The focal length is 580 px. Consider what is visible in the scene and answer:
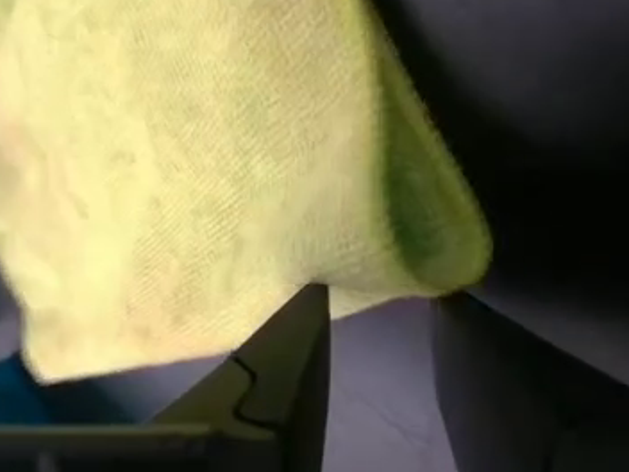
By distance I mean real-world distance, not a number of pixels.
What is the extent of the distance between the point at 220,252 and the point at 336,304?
1.63 inches

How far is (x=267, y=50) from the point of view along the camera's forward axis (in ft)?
0.380

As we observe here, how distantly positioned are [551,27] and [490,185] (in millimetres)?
27

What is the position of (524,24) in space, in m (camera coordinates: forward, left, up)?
(0.082, -0.031, 0.031)

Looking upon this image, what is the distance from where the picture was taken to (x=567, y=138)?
84mm

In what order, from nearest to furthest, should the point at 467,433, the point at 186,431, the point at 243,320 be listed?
the point at 186,431 < the point at 467,433 < the point at 243,320

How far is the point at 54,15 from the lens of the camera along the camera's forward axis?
0.168 meters

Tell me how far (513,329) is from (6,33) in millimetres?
196

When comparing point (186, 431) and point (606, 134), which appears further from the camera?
point (606, 134)

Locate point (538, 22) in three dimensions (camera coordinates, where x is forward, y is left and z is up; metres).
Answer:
(0.081, -0.032, 0.031)

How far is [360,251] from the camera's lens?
0.356ft

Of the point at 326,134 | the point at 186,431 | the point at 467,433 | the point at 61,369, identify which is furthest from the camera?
the point at 61,369

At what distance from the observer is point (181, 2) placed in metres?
0.127

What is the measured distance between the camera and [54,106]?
0.190 metres

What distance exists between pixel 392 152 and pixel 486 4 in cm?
3.0

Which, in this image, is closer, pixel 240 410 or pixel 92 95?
pixel 240 410

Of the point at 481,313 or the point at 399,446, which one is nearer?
the point at 481,313

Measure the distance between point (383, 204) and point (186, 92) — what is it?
6.2 centimetres

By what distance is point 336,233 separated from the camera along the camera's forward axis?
0.369 feet

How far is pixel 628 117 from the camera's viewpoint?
0.255 ft

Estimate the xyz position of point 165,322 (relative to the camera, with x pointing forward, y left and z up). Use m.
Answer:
(0.179, 0.045, -0.026)

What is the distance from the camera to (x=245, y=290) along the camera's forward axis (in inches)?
5.62

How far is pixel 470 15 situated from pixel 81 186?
151 millimetres
